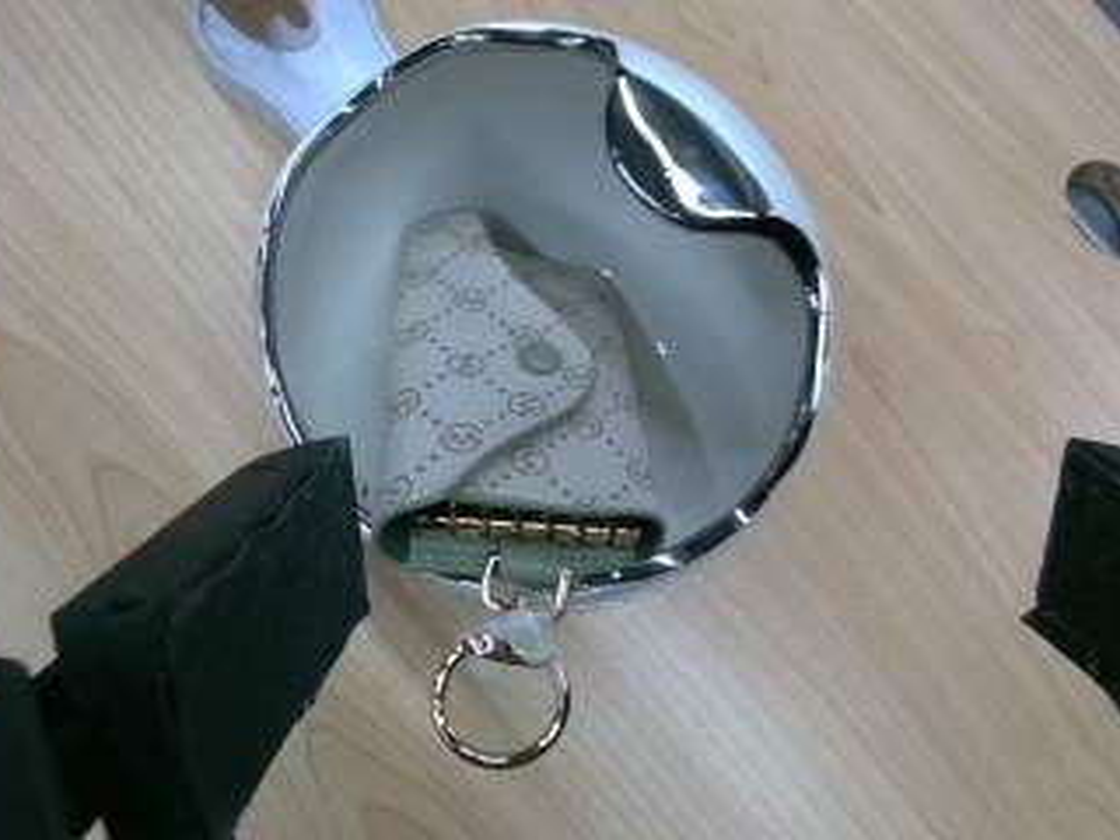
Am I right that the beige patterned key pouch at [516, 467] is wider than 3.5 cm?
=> yes
